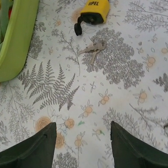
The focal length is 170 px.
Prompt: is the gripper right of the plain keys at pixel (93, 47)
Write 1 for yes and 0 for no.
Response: 0

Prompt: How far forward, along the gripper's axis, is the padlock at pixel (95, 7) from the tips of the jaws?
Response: 24.5 centimetres.

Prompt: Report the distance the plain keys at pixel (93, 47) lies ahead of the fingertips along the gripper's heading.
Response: 20.3 centimetres.

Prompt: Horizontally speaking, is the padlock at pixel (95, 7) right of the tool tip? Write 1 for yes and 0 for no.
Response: 1

